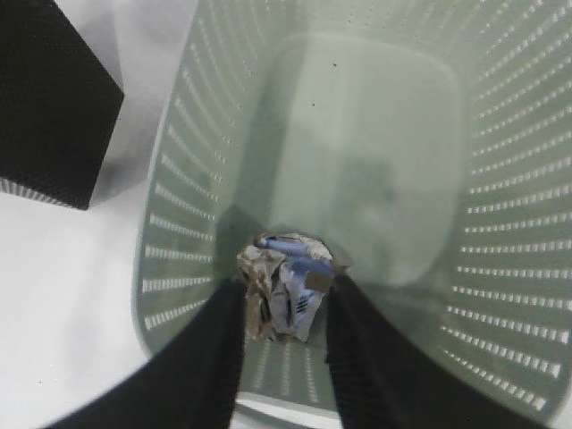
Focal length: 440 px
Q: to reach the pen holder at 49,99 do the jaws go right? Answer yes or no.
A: no
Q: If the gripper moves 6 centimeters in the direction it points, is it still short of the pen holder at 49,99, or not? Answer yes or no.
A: yes
